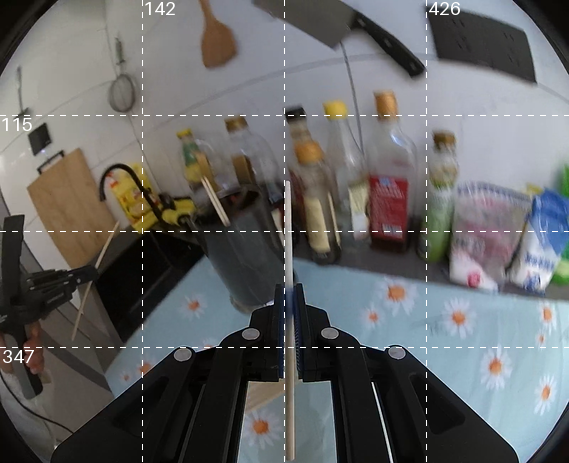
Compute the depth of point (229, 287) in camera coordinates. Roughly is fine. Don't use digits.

Three hundred seven millimetres

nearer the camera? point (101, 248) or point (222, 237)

Point (222, 237)

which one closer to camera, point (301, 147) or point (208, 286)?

Point (301, 147)

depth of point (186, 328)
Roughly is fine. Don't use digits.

Three hundred twenty-four millimetres

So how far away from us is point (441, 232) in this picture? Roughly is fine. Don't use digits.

Two hundred sixty-six millimetres

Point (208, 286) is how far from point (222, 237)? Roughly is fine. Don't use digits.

One hundred ninety-eight millimetres

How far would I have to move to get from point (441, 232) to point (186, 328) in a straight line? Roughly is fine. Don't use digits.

Four hundred thirty-seven millimetres

